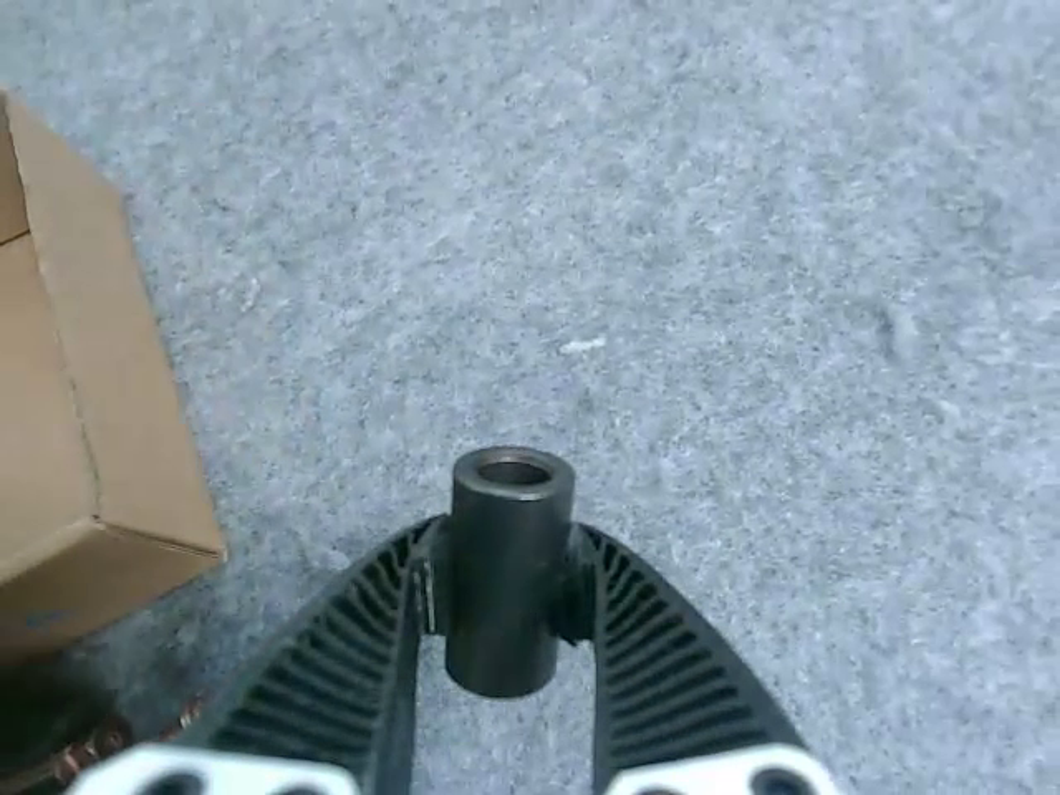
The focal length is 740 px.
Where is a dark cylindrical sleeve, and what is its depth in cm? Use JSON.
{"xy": [505, 580], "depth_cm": 11.7}
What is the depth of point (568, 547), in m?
0.124
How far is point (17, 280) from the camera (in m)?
0.258
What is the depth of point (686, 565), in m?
0.194
